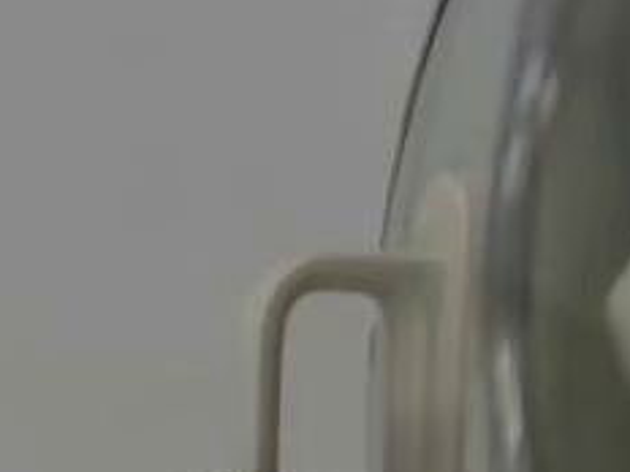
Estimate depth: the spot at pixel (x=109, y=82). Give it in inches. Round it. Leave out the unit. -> 22
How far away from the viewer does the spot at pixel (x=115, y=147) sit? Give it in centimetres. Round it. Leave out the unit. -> 54
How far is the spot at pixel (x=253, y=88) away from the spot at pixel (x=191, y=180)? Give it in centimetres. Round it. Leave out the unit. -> 7
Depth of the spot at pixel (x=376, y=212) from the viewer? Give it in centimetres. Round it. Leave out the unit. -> 55
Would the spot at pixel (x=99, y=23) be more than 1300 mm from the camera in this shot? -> No
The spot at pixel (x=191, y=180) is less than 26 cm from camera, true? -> No
